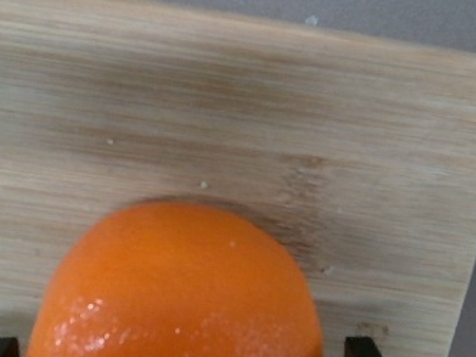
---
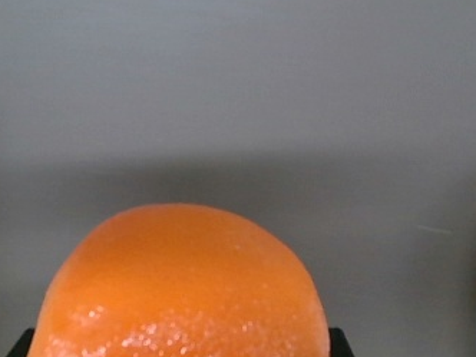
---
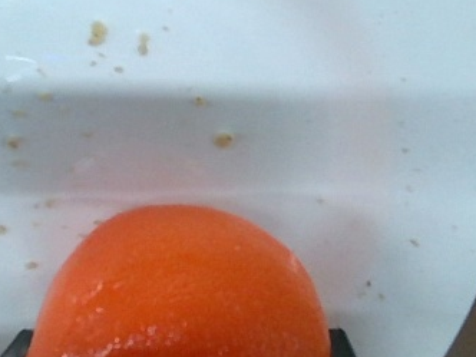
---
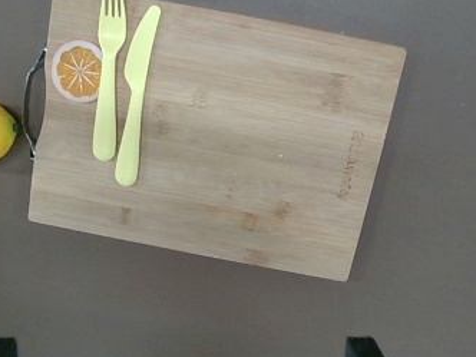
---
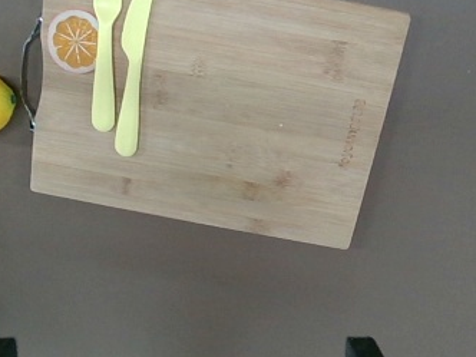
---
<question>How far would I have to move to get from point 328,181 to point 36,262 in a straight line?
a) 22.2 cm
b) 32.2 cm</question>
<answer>b) 32.2 cm</answer>
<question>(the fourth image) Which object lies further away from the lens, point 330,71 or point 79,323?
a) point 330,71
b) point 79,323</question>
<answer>b) point 79,323</answer>
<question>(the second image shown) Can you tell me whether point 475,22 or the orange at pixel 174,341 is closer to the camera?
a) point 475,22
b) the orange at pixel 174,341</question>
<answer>b) the orange at pixel 174,341</answer>
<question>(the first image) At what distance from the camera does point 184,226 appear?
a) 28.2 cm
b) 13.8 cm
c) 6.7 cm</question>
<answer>b) 13.8 cm</answer>
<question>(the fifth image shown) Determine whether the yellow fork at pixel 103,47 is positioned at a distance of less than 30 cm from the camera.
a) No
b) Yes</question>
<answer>a) No</answer>
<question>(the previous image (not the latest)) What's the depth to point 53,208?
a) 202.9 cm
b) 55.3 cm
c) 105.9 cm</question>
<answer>b) 55.3 cm</answer>
